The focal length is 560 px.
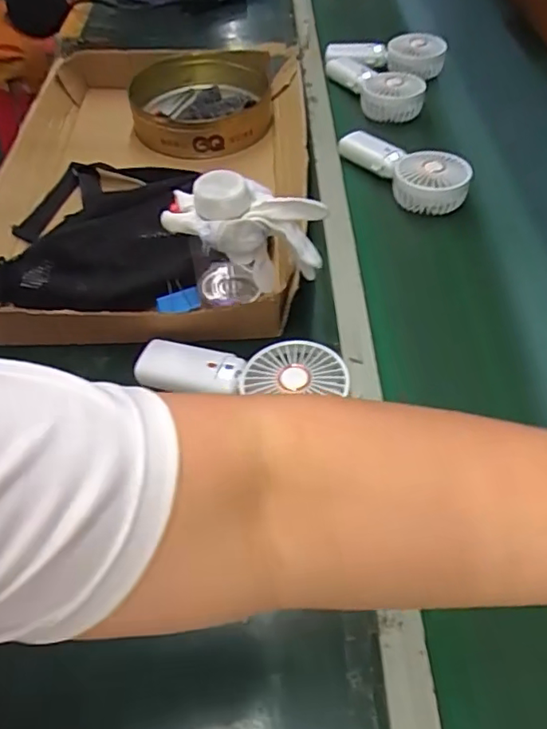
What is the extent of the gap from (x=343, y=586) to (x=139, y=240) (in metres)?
0.40

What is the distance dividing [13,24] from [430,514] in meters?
1.44

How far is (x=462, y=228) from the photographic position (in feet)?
2.19

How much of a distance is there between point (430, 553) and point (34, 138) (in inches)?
30.83

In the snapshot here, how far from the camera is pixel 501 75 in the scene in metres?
0.95

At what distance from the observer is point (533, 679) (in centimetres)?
43.9

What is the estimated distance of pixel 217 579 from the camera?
22.5 cm

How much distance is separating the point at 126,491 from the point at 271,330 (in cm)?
34.2

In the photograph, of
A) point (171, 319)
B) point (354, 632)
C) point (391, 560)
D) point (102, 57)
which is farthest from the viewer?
point (102, 57)

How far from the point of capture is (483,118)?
1.05 meters

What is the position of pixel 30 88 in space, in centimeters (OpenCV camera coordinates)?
(-51.2, -58.1, 118.9)

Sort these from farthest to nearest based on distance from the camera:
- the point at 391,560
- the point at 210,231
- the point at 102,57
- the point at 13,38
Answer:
the point at 13,38, the point at 102,57, the point at 210,231, the point at 391,560

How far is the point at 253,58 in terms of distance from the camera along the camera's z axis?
75.4 centimetres

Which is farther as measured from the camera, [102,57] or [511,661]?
[102,57]

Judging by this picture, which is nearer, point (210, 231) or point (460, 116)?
point (210, 231)

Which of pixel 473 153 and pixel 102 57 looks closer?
pixel 102 57

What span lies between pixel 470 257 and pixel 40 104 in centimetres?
59.2

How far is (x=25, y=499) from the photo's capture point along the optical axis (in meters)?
0.18

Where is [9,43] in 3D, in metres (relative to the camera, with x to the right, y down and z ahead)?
(-0.544, -0.661, 1.162)

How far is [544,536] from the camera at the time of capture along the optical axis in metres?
0.22

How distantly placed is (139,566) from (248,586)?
0.05m

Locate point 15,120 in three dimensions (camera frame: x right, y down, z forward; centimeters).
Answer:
(-57.5, -54.4, 125.7)

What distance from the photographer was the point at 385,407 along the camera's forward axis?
254 millimetres
